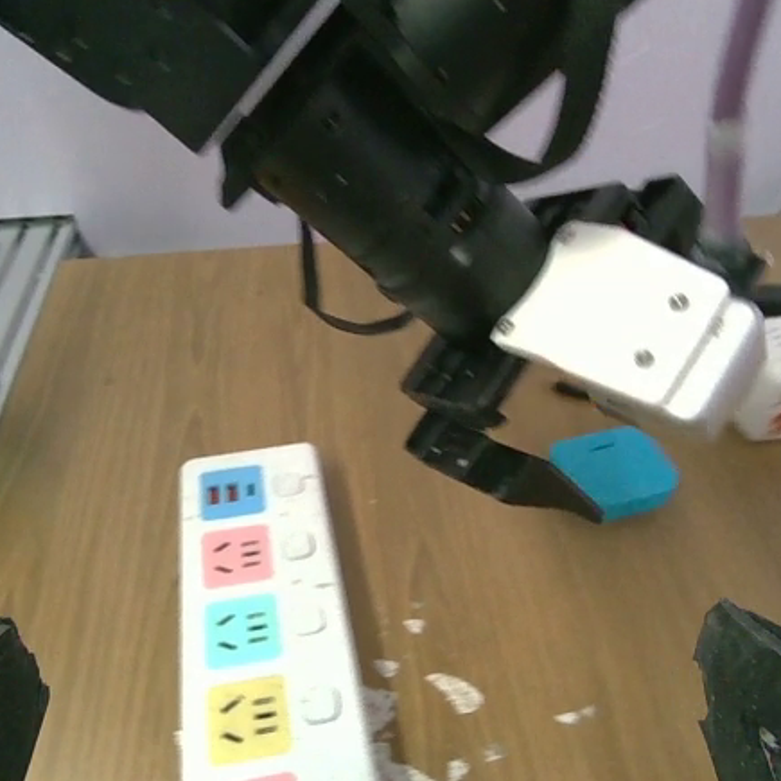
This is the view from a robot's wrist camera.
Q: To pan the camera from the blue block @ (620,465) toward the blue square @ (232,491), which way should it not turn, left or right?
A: right
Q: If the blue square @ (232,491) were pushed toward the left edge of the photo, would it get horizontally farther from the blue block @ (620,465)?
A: yes
